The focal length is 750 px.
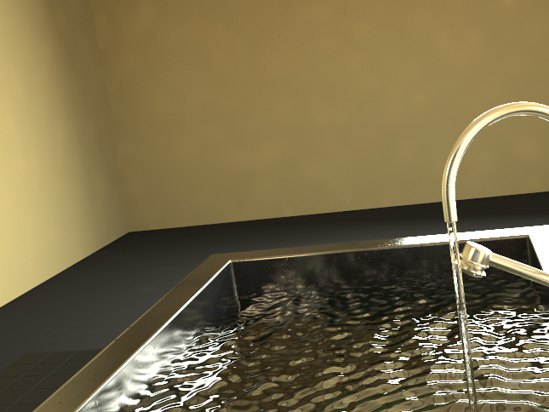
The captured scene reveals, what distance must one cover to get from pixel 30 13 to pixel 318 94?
2.42 meters

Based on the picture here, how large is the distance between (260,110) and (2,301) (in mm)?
2653

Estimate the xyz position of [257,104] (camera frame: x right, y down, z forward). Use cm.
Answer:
(-15, -89, 657)

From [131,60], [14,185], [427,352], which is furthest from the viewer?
[131,60]

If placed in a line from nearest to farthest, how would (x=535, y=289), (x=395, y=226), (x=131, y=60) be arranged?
(x=535, y=289), (x=395, y=226), (x=131, y=60)

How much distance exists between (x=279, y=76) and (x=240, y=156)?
797 millimetres

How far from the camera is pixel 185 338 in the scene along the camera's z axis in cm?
194

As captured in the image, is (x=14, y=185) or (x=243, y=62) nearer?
(x=14, y=185)

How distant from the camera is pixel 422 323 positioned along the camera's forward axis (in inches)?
74.7

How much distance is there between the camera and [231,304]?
2.30 metres

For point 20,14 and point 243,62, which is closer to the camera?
point 20,14

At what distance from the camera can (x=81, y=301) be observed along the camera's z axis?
498 centimetres

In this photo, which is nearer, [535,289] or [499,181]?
[535,289]

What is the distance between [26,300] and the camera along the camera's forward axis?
5.23 meters

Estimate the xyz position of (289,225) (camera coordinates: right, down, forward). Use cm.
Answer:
(13, 16, 636)

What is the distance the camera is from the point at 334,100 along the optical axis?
21.0 feet

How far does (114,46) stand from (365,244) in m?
5.04

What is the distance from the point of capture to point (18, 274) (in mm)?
5369

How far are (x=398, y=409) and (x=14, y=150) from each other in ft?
14.9

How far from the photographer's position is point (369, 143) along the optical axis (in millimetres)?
6418

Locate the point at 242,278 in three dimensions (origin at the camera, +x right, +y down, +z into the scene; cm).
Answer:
(-10, 22, 235)

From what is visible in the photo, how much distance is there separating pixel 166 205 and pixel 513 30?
3.39m

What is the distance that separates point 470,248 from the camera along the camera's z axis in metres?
1.28
